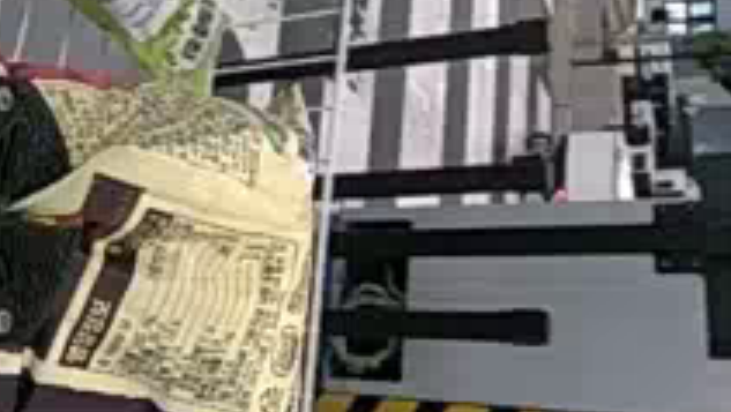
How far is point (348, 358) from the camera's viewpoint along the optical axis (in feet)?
7.150

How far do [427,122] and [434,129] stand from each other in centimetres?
11.5

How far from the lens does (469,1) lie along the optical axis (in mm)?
4279

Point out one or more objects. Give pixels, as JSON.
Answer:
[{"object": "cream snack bag", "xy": [192, 296]}]

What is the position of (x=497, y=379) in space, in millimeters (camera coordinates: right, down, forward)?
(344, 458, 2008)

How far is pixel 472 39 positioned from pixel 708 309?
2.502 feet

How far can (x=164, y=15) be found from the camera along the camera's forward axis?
1.056 feet

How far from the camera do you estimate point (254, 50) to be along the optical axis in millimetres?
2175

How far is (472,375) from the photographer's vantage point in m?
2.033

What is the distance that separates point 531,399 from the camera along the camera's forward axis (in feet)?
6.432

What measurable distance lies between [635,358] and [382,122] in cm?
152.2

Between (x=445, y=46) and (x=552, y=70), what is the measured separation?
4.814m

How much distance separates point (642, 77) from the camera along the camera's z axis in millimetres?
9187

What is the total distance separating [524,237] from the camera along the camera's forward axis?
128.8 centimetres

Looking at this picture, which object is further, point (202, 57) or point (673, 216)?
point (673, 216)

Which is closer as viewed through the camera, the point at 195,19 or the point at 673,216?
the point at 195,19

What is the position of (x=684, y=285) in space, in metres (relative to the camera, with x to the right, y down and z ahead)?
(0.785, 0.197, 1.898)
